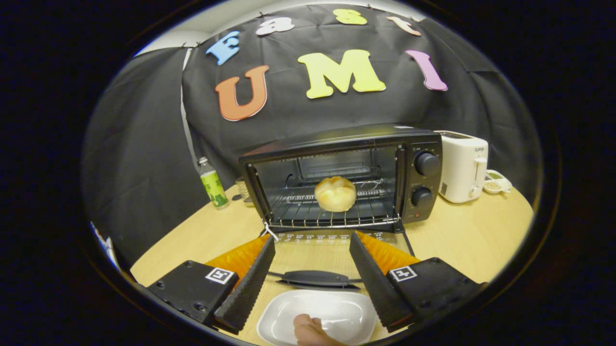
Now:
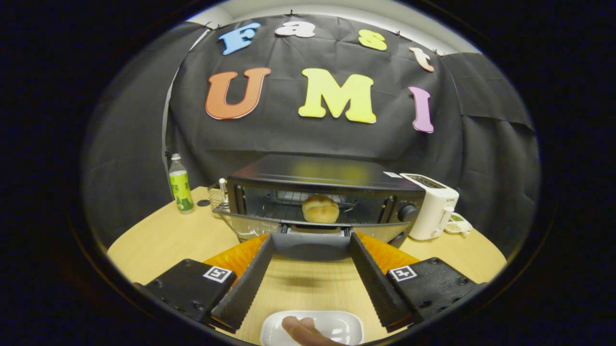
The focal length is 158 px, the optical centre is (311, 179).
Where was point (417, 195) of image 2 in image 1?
[431, 141]
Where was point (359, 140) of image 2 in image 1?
[375, 109]
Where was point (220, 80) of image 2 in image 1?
[225, 87]
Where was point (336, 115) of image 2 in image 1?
[344, 90]
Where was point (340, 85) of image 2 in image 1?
[339, 63]
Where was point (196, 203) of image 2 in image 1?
[231, 199]
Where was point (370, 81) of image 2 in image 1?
[366, 53]
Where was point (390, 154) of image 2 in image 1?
[412, 117]
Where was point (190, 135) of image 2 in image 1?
[215, 141]
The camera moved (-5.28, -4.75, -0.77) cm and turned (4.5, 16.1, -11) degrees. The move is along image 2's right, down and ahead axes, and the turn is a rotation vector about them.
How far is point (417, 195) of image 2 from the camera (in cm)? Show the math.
In image 1: (431, 141)
Lens distortion: too large to triangulate
Depth by eye ≈ 20.9 cm
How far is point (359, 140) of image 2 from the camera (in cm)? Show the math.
In image 1: (375, 109)
Lens distortion: too large to triangulate
Depth by eye ≈ 61.1 cm
